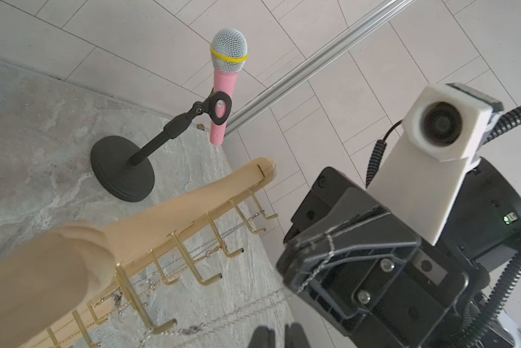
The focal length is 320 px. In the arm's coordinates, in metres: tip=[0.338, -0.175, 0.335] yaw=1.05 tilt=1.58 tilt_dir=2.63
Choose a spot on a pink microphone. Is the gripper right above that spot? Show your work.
Pink microphone: pixel (227, 84)
Where the gripper would land: below the image
Gap right in the image ≈ -0.021 m
Gap up in the image ≈ 0.380 m
Image right, in the arm's axes = (cos(yaw), sin(yaw)) = (cos(1.05), sin(1.05)) = (0.498, 0.867)
Image up, in the arm's axes = (-sin(yaw), cos(yaw)) = (-0.867, 0.498)
Move = gap right × image right + gap up × image up = -0.021 × (0.498, 0.867) + 0.380 × (-0.867, 0.498) = (-0.340, 0.171) m
New position = tip + move = (0.338, -0.175) + (-0.340, 0.171) = (-0.002, -0.004) m
Distance to move = √((-0.340)² + 0.171²) = 0.381 m
Lined up (within 0.02 m)? 0.381 ≥ 0.02, so no
